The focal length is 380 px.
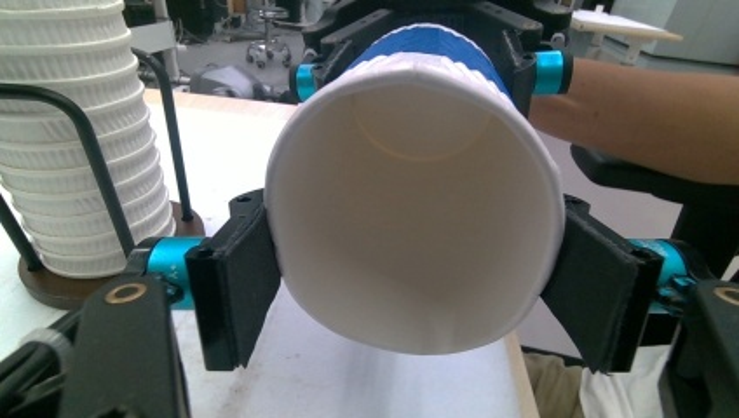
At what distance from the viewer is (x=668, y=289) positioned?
2.98 inches

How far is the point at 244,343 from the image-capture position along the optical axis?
3.13 inches

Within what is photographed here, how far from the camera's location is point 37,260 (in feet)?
0.75

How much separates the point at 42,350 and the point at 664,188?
16.14 inches

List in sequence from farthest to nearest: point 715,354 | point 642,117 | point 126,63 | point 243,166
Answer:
point 243,166, point 642,117, point 126,63, point 715,354

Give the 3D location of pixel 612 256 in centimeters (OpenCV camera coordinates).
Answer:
(4.8, 1.0, 7.3)

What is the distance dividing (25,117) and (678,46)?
4.87 m

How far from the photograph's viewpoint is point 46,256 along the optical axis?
0.717 feet

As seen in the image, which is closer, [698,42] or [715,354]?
[715,354]

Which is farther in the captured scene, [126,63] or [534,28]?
[126,63]

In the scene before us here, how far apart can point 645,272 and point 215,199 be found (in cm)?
32.2

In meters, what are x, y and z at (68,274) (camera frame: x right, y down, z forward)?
(-0.178, 0.040, 0.223)

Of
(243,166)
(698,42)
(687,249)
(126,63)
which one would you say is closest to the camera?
(687,249)

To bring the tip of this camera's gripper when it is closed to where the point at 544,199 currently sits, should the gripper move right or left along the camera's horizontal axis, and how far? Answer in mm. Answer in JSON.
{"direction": "right", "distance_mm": 29}

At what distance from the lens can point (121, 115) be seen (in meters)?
0.20

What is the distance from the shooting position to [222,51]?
10.458ft

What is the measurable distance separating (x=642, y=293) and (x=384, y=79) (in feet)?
0.20

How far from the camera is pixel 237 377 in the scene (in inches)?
7.72

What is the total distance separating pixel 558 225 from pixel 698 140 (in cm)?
29.4

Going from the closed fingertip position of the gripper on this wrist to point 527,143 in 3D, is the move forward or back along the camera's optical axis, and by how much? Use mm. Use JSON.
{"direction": "back", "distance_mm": 38}

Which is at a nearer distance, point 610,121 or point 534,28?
point 534,28

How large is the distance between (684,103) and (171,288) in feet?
1.16

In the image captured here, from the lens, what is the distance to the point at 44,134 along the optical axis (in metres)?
0.18

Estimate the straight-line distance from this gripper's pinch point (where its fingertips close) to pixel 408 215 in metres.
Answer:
0.01

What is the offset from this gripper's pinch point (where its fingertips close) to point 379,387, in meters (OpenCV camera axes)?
(-0.005, 0.089, 0.086)

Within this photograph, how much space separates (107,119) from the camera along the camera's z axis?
191 mm

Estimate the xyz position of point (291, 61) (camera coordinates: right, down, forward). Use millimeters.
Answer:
(-659, -1256, 3256)
